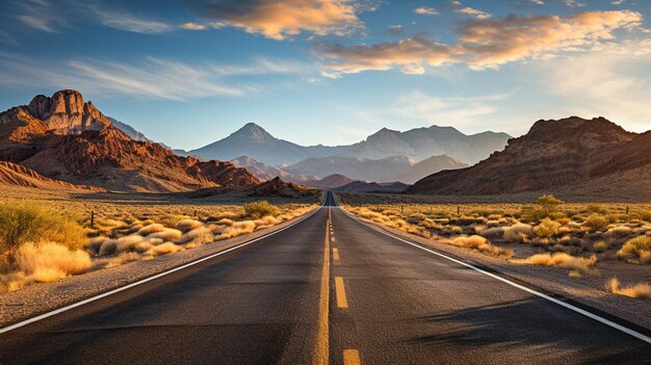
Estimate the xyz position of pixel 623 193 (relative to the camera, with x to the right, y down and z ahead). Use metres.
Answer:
(58.06, 2.23, 79.12)

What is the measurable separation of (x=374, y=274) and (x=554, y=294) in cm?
390

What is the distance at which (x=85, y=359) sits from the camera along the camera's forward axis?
14.8 feet

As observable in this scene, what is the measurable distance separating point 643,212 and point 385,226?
1778 centimetres

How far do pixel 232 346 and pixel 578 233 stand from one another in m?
22.6

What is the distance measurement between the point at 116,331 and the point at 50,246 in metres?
8.80

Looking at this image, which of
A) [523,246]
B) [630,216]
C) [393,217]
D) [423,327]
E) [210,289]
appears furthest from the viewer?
[393,217]

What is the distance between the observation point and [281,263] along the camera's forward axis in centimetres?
1172

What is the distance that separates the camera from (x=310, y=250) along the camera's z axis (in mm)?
15109

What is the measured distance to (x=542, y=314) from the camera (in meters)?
6.46

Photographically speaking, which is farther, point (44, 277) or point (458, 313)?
point (44, 277)

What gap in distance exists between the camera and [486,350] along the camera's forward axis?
15.8ft

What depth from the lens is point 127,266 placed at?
11.2 metres

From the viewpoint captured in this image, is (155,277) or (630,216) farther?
(630,216)

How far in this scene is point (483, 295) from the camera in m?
7.79

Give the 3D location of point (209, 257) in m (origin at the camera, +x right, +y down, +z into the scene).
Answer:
(-3.73, 2.41, 13.06)

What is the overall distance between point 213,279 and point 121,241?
31.4ft

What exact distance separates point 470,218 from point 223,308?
30111 millimetres

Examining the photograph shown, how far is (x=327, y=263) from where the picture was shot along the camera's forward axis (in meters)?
11.7

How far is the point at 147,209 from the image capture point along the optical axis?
183ft

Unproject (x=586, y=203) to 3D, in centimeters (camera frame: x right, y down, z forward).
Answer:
(4194, 335, 6538)

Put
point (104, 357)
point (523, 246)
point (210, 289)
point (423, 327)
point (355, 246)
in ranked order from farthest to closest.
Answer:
point (523, 246), point (355, 246), point (210, 289), point (423, 327), point (104, 357)

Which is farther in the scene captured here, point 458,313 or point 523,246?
point 523,246
